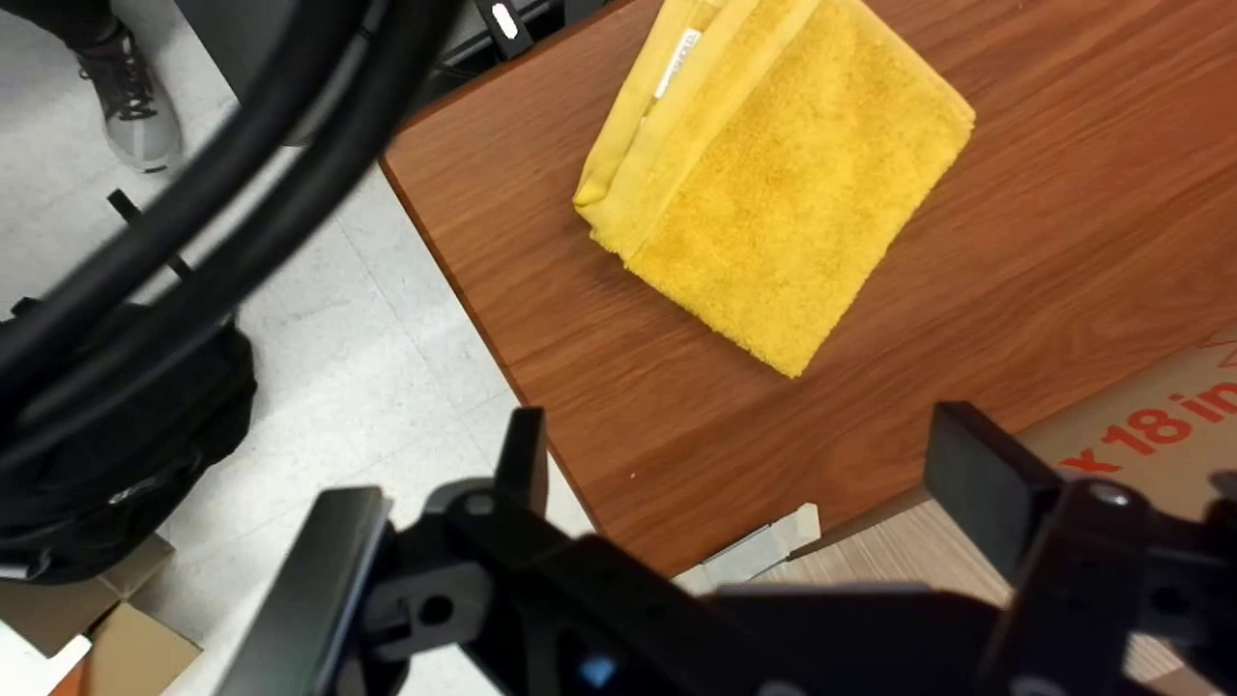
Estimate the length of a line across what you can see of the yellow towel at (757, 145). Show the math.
Physical span ≈ 17.4 cm
Endpoints: (637, 59), (891, 240)
Span in the image = √((891 - 637)² + (240 - 59)²) = 312 px
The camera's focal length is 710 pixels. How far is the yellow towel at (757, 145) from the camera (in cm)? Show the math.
Distance from the camera = focal length · physical span / span in the image = 710 · 17.4 / 312 = 39.6 cm
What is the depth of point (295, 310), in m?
1.145
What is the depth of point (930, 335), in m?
0.433
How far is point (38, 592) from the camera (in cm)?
95.7
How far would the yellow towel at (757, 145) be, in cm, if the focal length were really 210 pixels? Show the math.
Distance from the camera = focal length · physical span / span in the image = 210 · 17.4 / 312 = 11.7 cm
